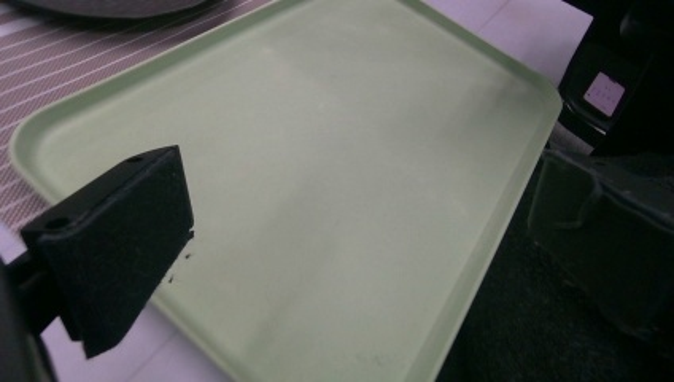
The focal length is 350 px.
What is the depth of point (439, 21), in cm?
37.3
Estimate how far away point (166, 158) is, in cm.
7.7
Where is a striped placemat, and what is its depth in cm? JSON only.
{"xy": [64, 51], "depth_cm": 24.6}
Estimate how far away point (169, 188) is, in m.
0.08
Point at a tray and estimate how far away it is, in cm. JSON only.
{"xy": [358, 124], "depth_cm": 27.0}
